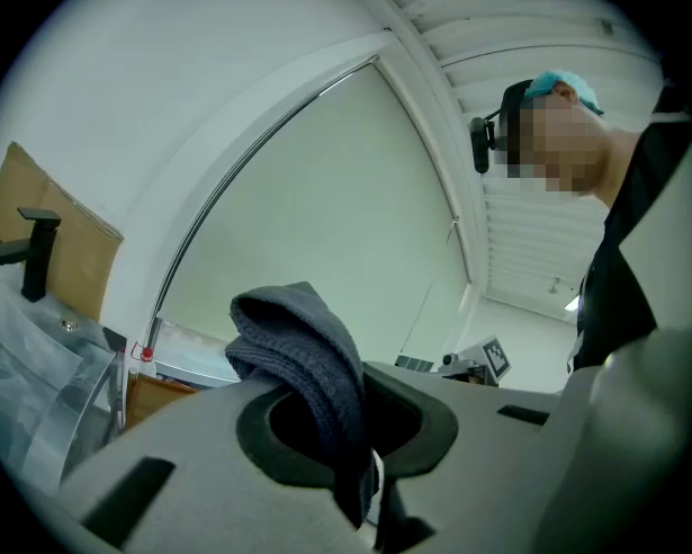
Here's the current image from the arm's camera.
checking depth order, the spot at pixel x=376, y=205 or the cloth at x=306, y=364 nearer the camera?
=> cloth at x=306, y=364
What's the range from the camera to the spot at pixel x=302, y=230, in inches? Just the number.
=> 28.1
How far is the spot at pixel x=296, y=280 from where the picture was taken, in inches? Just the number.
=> 28.9
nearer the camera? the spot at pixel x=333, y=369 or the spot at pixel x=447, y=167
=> spot at pixel x=333, y=369
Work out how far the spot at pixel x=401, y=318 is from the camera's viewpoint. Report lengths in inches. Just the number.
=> 55.0
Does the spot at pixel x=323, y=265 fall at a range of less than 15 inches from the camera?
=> Nope.
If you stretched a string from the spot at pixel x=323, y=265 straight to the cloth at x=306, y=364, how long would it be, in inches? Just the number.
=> 29.7
